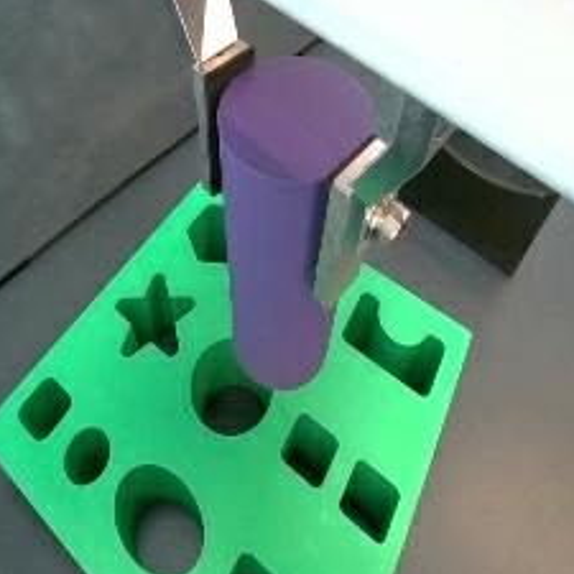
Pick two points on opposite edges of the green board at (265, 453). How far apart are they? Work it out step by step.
Actual size ≈ 23.6 cm
Endpoints: (49, 352), (409, 521)
Apparent size = √((409 - 49)² + (521 - 352)²) = 398 px
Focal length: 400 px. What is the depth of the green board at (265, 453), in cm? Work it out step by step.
Distance = focal length × actual size / apparent size = 400 × 23.6 / 398 = 23.7 cm
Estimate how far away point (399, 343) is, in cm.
26.9
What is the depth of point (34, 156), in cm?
36.5
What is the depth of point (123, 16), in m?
0.405
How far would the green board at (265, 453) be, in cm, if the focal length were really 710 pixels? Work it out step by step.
Distance = focal length × actual size / apparent size = 710 × 23.6 / 398 = 42.1 cm
